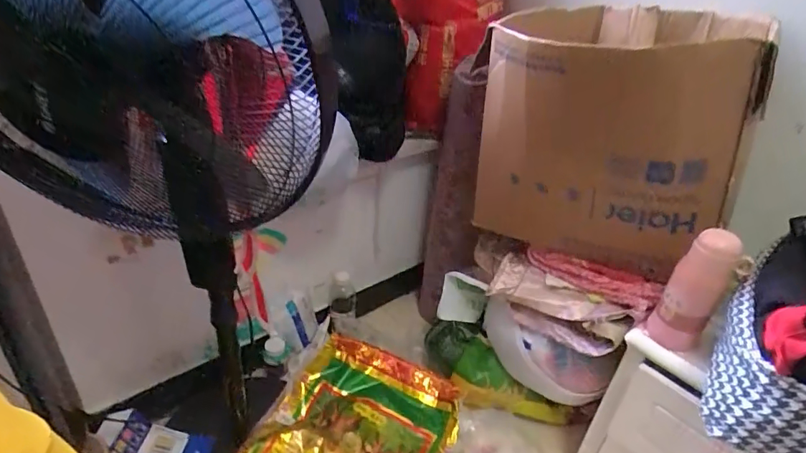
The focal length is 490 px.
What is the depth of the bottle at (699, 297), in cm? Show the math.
Endpoints: (727, 230), (662, 346)
Real size ≈ 22.1 cm
Size in pixels = sqrt((727 - 662)^2 + (346 - 230)^2) = 133 px
Depth = focal length * real size / size in pixels = 490 * 22.1 / 133 = 81.4 cm
